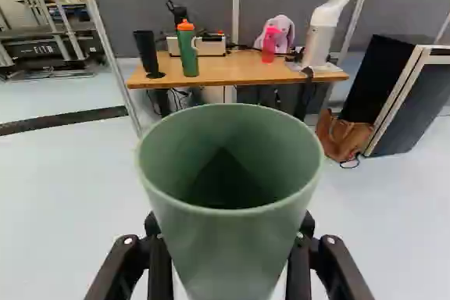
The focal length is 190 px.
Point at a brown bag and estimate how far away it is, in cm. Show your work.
Position in the image: (342, 137)
Edges: (315, 128), (364, 147)
Apparent span = sqrt((364 - 315)**2 + (147 - 128)**2) = 53 px
Real span ~ 38.6 cm
Distance = focal length * real span / apparent span = 190 * 38.6 / 53 = 138.4 cm
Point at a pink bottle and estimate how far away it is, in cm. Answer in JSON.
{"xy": [269, 45], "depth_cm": 103.0}
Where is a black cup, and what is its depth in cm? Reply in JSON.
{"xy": [147, 53], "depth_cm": 86.8}
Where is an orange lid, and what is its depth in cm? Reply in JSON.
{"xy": [185, 26], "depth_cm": 76.8}
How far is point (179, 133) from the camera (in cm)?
10.0
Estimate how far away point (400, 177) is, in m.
1.35
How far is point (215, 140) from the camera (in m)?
0.12
